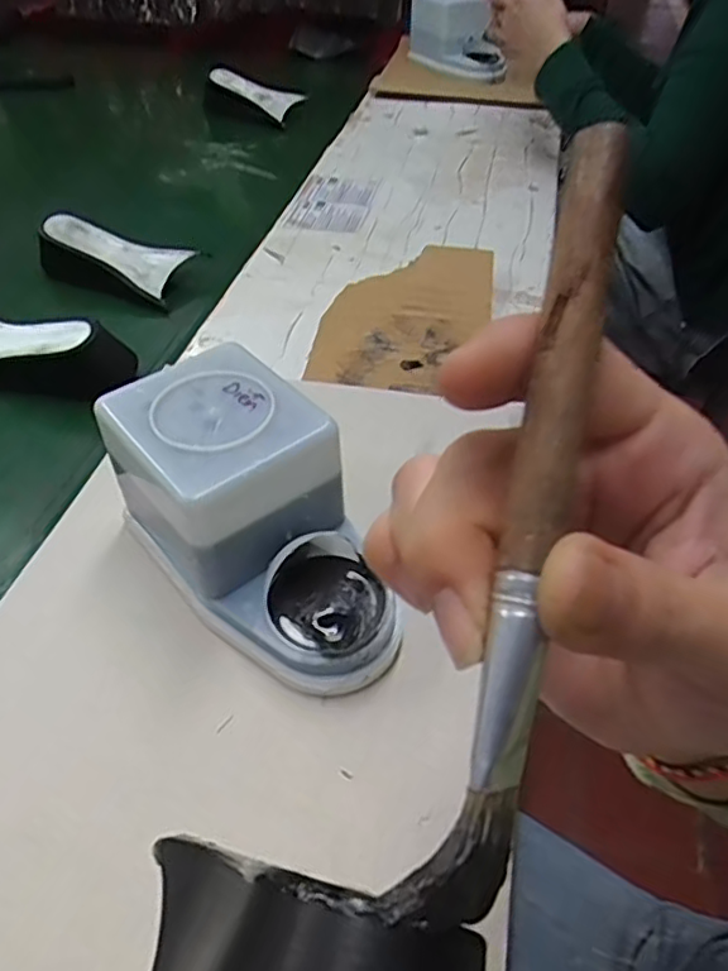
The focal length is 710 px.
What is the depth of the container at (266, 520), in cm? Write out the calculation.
Edge pixels: (216, 346), (336, 696)
Physical size parallel to the image plane ≈ 20.9 cm
Size in the image = √((336 - 216)² + (696 - 346)²) = 370 px
Distance = focal length × physical size / size in the image = 710 × 20.9 / 370 = 40.1 cm
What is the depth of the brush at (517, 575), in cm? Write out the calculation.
Edge pixels: (619, 123), (420, 916)
Physical size parallel to the image plane ≈ 14.4 cm
Size in the image = √((619 - 420)² + (916 - 123)²) = 818 px
Distance = focal length × physical size / size in the image = 710 × 14.4 / 818 = 12.5 cm
